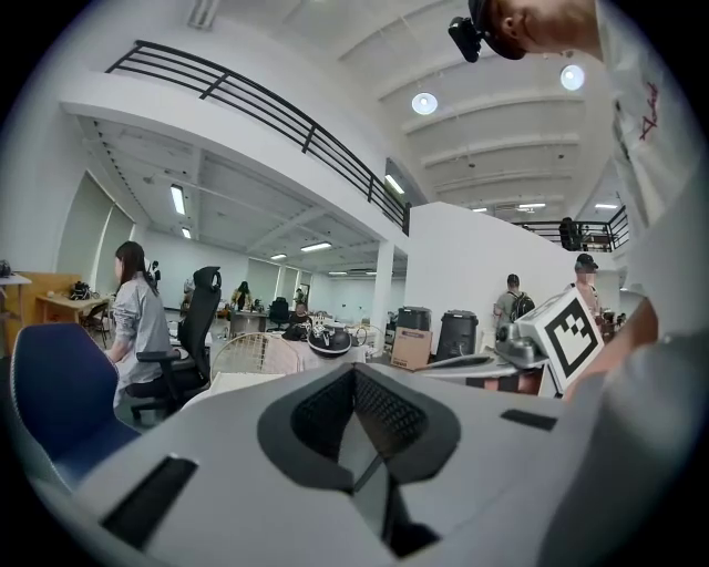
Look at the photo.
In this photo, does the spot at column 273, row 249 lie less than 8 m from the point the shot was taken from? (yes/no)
Yes.
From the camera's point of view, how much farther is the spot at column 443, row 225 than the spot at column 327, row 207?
1.31 m.
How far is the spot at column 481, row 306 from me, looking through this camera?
2.87 m.
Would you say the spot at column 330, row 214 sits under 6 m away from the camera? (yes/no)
Yes.
